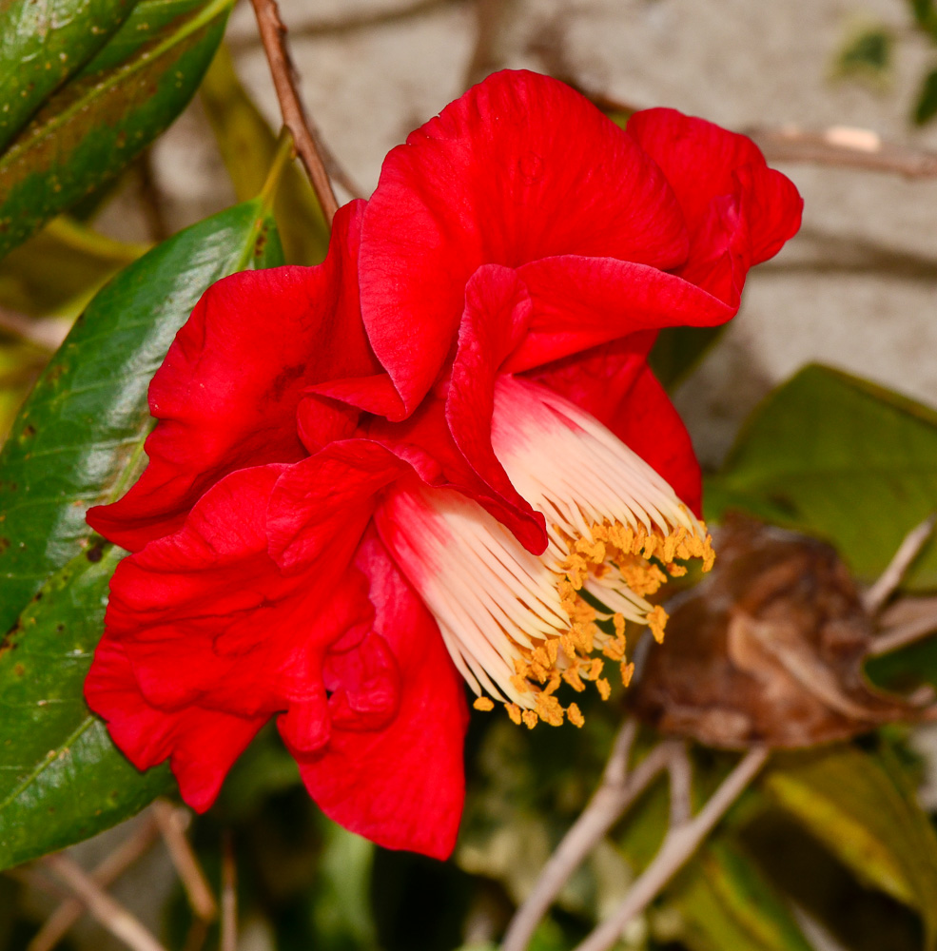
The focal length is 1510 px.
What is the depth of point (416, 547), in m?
0.18
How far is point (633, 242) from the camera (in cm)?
16.7
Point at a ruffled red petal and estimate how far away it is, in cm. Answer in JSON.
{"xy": [500, 211], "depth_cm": 16.4}
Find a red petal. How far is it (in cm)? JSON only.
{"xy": [243, 381], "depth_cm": 15.9}
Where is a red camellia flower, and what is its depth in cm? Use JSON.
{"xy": [428, 455], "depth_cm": 16.6}
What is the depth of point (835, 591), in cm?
25.0
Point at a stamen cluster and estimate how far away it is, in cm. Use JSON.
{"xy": [595, 618], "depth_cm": 18.8}
